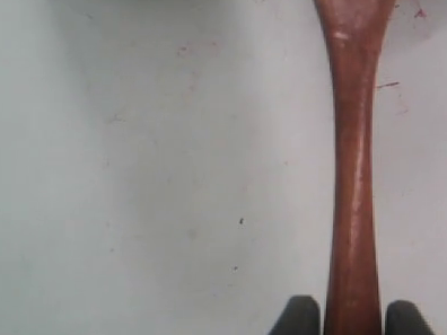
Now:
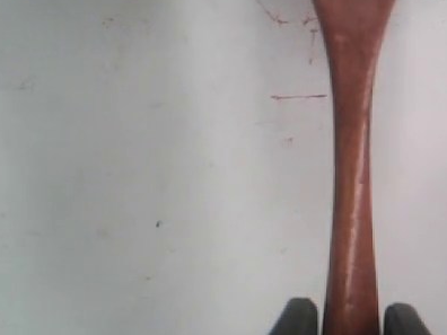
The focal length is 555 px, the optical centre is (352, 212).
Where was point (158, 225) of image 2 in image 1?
[241, 222]
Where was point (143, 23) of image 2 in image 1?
[213, 45]
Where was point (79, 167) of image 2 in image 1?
[168, 179]
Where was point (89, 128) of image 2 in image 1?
[174, 145]
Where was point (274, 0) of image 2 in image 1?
hidden
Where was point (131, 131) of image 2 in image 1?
[210, 143]
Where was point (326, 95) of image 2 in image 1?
[398, 82]
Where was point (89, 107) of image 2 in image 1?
[172, 127]
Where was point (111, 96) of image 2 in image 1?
[190, 115]
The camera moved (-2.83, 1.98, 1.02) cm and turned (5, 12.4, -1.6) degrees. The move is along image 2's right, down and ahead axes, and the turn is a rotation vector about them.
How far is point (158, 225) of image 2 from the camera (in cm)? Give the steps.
In image 1: (241, 222)
Lens distortion: small
Without the rotation = (241, 222) rotated by (-5, -12.4, 1.6) degrees = (106, 268)
Parallax in x = 106 - 158 = -52 px
Pixels from centre = 106 - 352 = -246 px
Depth = (focal length · move right - pixels from centre · move ahead) / parallax = (555 · (-2.83) - (-246) · 1.02) / (-52) = (-1570.65 - (-250.92)) / (-52) = -1319.73 / (-52) = 25.4 cm
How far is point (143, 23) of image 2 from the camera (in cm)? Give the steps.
In image 1: (213, 45)
Lens distortion: small
Without the rotation = (213, 45) rotated by (-5, -12.4, 1.6) degrees = (85, 80)
Parallax in x = 85 - 143 = -58 px
Pixels from centre = 85 - 352 = -267 px
Depth = (focal length · move right - pixels from centre · move ahead) / parallax = (555 · (-2.83) - (-267) · 1.02) / (-58) = (-1570.65 - (-272.34)) / (-58) = -1298.31 / (-58) = 22.4 cm
